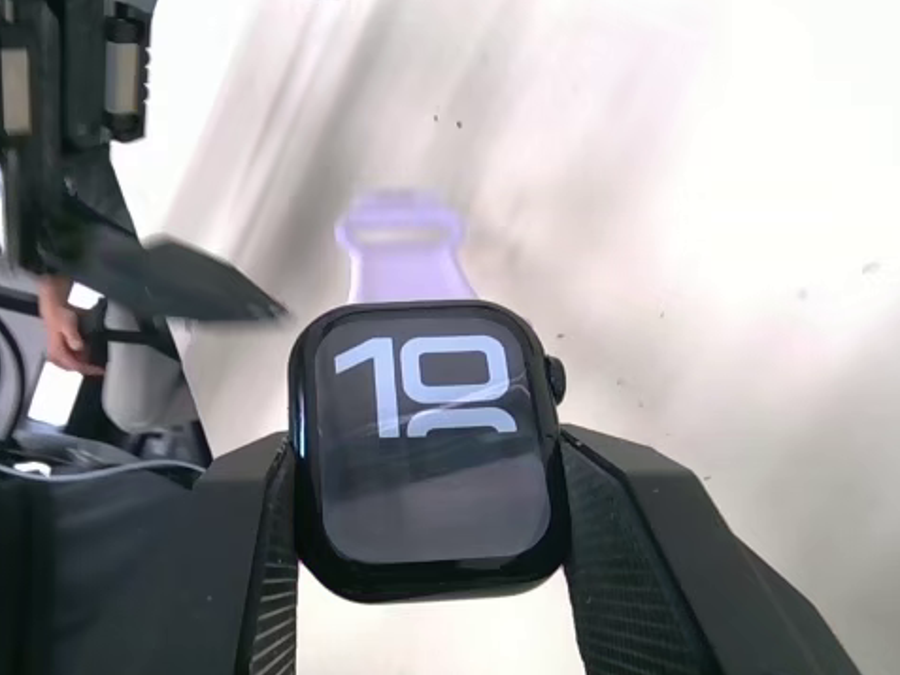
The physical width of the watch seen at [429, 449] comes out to 3.3cm.
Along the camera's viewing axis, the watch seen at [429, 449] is 9.3cm out.
